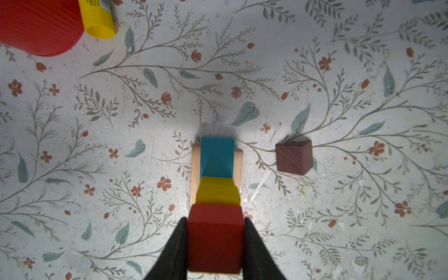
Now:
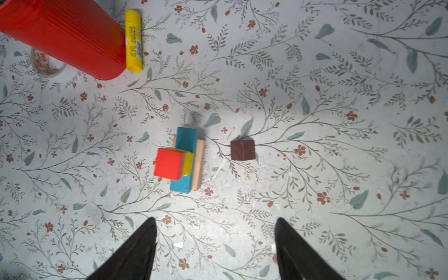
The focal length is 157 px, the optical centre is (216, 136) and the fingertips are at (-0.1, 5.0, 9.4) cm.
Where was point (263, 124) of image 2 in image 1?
[325, 114]
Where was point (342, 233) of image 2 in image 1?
[422, 248]
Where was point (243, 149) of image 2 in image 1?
[299, 158]
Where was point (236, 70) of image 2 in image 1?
[280, 26]
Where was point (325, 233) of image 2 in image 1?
[401, 250]
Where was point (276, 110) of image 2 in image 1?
[345, 92]
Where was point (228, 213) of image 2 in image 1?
[274, 241]
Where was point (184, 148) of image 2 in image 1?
[218, 174]
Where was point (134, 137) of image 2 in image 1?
[120, 150]
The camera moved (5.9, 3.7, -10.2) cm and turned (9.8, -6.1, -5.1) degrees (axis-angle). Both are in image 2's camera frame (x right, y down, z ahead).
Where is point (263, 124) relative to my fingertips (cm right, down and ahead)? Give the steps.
Match in image 1: (325, 114)
Lens distortion: small
Corrected for the turn = (325, 114) rotated by (-9.8, 6.1, 5.1) degrees = (352, 152)
Disparity in x = 352 - 263 = 89 px
Pixels from centre = 352 - 216 = 136 px
Depth = (focal length * move right - pixels from centre * move ahead) / disparity = (157 * 5.9 - 136 * (-10.2)) / 89 = (926.3 - (-1387.2)) / 89 = 2313.5 / 89 = 26.0 cm
Right of the camera = (x - centre x) * depth / focal length = (263 - 216) * 26.0 / 157 = 7.8 cm
Down from the camera = (y - centre y) * depth / focal length = (124 - 136) * 26.0 / 157 = -2.0 cm
From the fingertips = (right, down, depth) - fingertips = (7.8, -2.0, 26.0) - (-0.1, 5.0, 9.4) = (7.9, -7.0, 16.6) cm
Between the fingers? no
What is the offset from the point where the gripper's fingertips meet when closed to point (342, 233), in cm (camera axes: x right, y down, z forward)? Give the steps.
Match in image 1: (422, 248)
Lens distortion: small
Corrected for the turn = (422, 248) rotated by (-9.8, 6.1, 5.1) degrees = (508, 351)
Disparity in x = 508 - 342 = 166 px
Pixels from centre = 508 - 216 = 292 px
Depth = (focal length * move right - pixels from centre * move ahead) / disparity = (157 * 5.9 - 292 * (-10.2)) / 166 = (926.3 - (-2978.4)) / 166 = 3904.7 / 166 = 23.5 cm
Right of the camera: about 19.0 cm
Down from the camera: about 13.6 cm
From the fingertips = (right, down, depth) - fingertips = (19.0, 13.6, 23.5) - (-0.1, 5.0, 9.4) = (19.1, 8.6, 14.1) cm
Between the fingers? no
